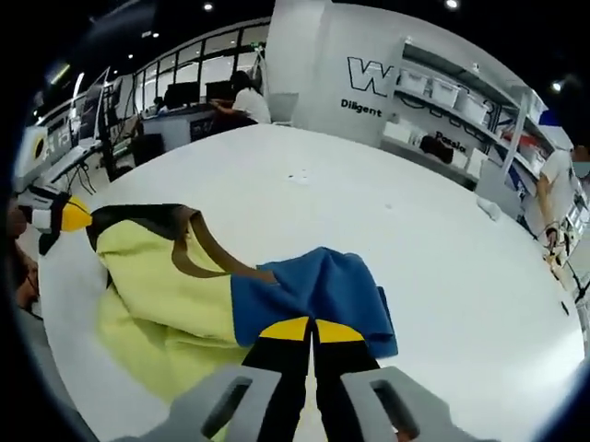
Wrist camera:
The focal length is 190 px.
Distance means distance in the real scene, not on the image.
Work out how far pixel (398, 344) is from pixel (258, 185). Estimated: 36.2 cm.
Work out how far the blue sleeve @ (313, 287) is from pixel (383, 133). Estimated: 189.5 cm.
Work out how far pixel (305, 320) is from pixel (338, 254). Estimated: 14.9 cm.
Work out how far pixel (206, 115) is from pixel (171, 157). Estimated: 170.8 cm.
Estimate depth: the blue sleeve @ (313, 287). 19.5 cm from the camera.
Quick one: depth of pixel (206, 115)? 166.8 cm or so.
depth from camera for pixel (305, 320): Around 10.0 cm.
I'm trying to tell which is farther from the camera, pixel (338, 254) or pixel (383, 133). Pixel (383, 133).
